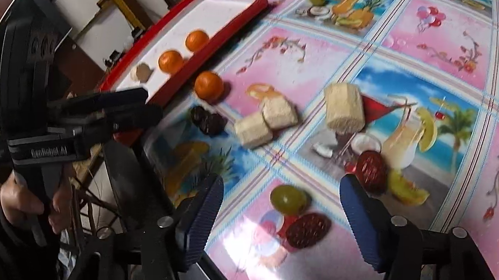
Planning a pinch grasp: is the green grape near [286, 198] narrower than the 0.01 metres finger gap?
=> no
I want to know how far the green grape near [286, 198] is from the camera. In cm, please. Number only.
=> 15.1
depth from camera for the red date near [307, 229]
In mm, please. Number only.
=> 138
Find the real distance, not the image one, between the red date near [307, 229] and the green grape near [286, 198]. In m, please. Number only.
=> 0.026
